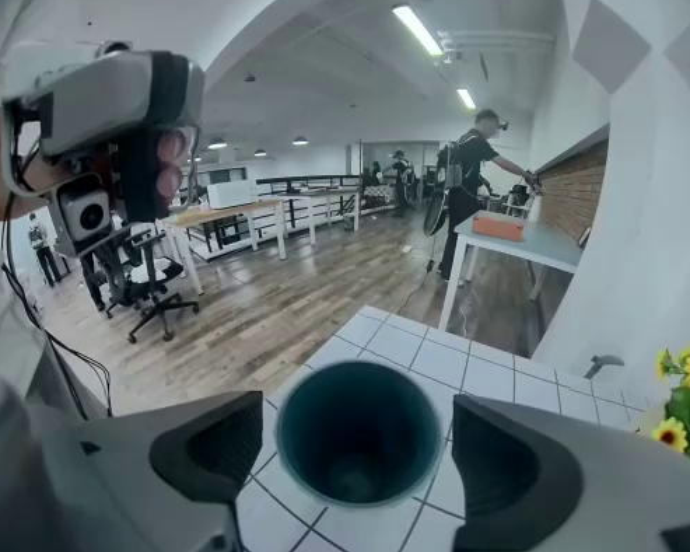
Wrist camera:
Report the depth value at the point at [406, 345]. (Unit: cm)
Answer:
~31.1 centimetres.
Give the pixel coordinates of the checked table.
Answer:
[440, 359]
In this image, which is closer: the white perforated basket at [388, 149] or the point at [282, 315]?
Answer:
No white perforated basket in this image.
